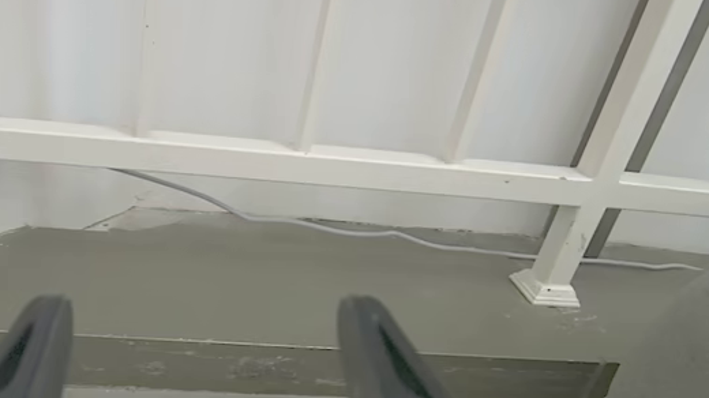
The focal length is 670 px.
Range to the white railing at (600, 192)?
93.0 cm

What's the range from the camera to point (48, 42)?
78.5 cm

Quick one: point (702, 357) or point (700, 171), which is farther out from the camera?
Point (700, 171)

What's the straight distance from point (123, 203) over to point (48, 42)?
26.0 cm

